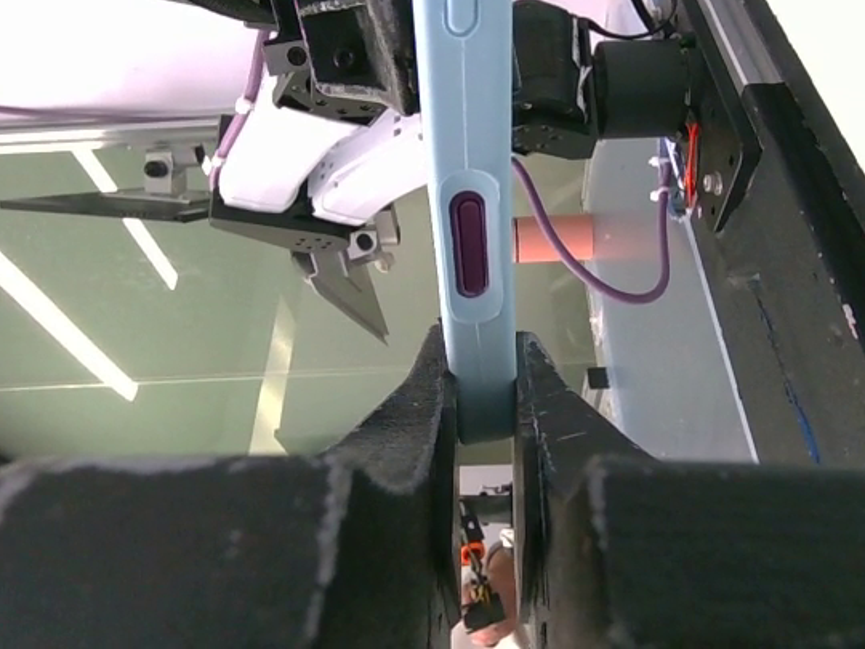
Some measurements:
i need the depth for the case near (x=460, y=56)
(Unit: meters) Just the number.
=> 0.086
How much left-right adjustment before the fingers are lined up with the case near (x=460, y=56) in meters?
=> 0.004 left
